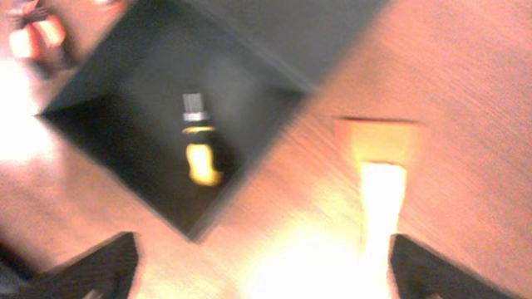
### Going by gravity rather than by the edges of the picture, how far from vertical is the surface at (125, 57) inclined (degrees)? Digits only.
4

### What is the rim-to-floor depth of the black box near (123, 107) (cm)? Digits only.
7

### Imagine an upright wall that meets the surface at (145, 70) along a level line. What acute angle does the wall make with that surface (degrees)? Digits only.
87

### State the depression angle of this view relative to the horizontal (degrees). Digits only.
87

